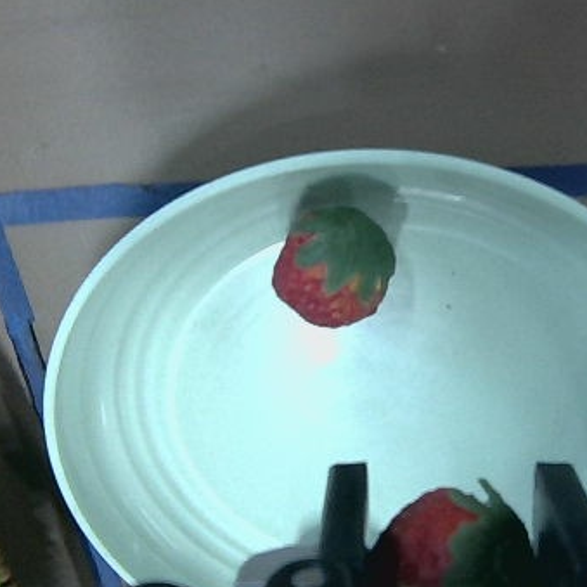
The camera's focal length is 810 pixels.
Prompt: How far is the plate at (527, 340) from the fingertips, broken down into sideways, up-down and forward-back? Report lengths in inches.
Response: right by 1.0 inches / up by 0.5 inches / forward by 3.2 inches

Prompt: Q: in the gripper frame, how should the end effector translate to align with the strawberry at (454, 586)? Report lengths in inches.
Response: left by 0.0 inches / down by 0.1 inches

